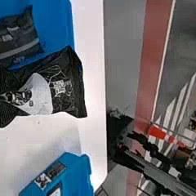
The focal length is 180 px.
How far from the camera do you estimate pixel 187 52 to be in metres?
4.513

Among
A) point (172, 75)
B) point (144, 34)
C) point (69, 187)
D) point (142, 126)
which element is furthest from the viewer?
point (172, 75)

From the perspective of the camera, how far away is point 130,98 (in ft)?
9.051

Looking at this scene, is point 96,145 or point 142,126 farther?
point 142,126

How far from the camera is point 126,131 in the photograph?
211.7 centimetres

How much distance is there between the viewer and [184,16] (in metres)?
3.431

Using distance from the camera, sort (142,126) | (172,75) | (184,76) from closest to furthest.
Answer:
(142,126)
(172,75)
(184,76)

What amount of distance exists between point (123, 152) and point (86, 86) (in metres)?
1.743

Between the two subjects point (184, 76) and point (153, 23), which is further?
point (184, 76)

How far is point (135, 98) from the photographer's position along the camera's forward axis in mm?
2924

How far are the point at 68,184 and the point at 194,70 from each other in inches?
243.24

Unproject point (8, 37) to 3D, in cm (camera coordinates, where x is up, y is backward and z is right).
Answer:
(9.5, -25.7, -13.8)

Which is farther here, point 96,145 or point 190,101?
point 190,101

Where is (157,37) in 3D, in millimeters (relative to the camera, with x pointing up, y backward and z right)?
(925, -2802, 897)

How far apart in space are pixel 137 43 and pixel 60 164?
214.4cm

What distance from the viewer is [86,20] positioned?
1.430ft

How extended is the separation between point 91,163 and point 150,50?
2391mm

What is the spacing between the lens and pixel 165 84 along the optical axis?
3.996 meters

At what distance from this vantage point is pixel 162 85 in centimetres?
380.6

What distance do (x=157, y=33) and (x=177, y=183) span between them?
79.92 inches

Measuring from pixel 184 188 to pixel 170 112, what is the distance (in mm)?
3814

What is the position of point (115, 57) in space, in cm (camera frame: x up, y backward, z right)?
(45.9, -204.2, 19.1)

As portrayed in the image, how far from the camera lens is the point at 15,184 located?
0.429 metres
